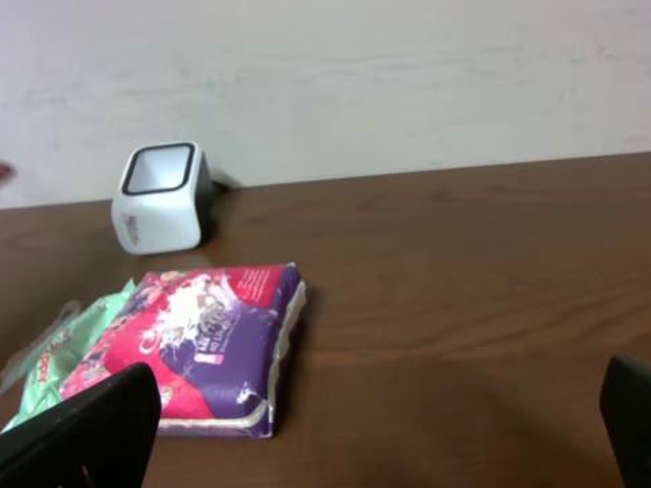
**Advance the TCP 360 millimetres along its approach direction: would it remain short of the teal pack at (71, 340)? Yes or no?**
no

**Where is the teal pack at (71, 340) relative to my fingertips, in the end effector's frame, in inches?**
Go 7.9 inches left, 4.3 inches down and 6.4 inches forward.

